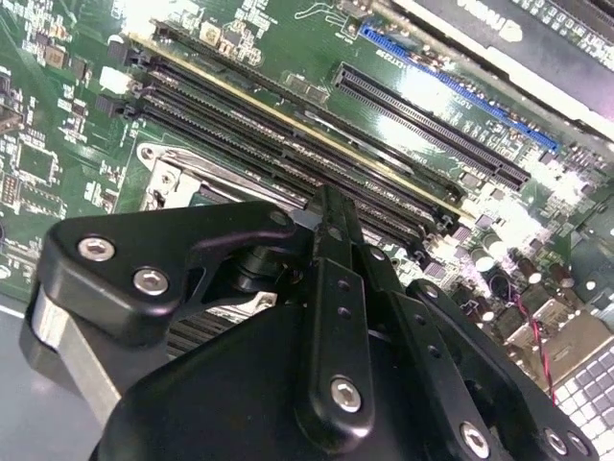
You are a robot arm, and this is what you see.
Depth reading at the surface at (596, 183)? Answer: 6.6 inches
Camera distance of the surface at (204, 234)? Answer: 3.5 inches
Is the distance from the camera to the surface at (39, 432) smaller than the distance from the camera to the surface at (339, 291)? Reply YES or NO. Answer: NO
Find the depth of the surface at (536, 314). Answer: 7.2 inches
